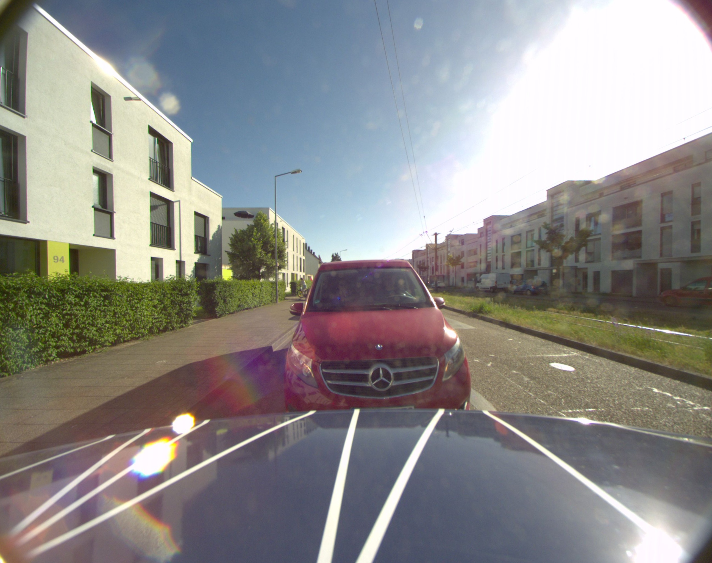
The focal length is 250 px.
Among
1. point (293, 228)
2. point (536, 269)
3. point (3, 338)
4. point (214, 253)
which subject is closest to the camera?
point (3, 338)

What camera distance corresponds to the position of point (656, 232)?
68.8 ft

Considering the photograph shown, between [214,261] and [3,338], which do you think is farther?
[214,261]

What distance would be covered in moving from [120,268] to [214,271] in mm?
6369

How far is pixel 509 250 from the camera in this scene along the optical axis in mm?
40488

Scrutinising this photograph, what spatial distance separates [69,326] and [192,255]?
33.3ft

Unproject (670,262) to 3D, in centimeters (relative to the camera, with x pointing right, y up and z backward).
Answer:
(2192, 155, -1750)

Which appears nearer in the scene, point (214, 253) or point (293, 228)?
point (214, 253)

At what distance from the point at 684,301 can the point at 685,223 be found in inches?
428

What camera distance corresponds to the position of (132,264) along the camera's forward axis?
32.7 feet

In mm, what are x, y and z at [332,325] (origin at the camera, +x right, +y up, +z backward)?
(-281, -468, -2822)

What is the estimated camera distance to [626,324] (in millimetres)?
8937

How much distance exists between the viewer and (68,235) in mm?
7752

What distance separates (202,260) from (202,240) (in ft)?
4.24

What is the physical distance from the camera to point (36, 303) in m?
4.05

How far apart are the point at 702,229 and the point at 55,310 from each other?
111ft

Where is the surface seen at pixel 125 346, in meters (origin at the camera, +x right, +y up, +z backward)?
(-5.33, -1.42, -5.74)

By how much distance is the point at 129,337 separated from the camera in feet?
19.5

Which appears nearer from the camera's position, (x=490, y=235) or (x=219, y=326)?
(x=219, y=326)

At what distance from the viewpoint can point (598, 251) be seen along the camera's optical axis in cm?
2613

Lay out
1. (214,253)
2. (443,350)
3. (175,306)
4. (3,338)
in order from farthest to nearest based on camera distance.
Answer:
(214,253) → (175,306) → (3,338) → (443,350)

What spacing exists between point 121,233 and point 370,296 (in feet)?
33.3

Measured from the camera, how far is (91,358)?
5.13 meters
